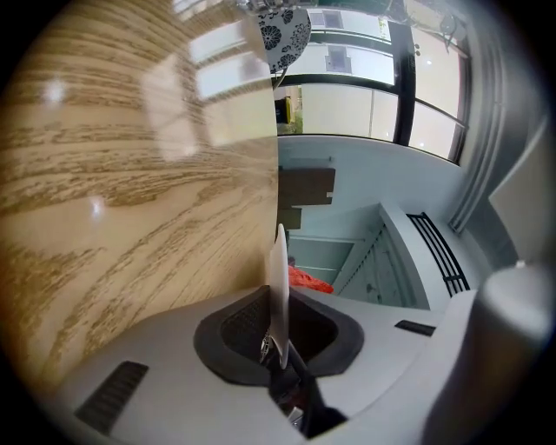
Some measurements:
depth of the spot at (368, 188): 2.03 m
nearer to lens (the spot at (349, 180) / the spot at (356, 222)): the spot at (349, 180)
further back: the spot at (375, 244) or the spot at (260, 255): the spot at (375, 244)
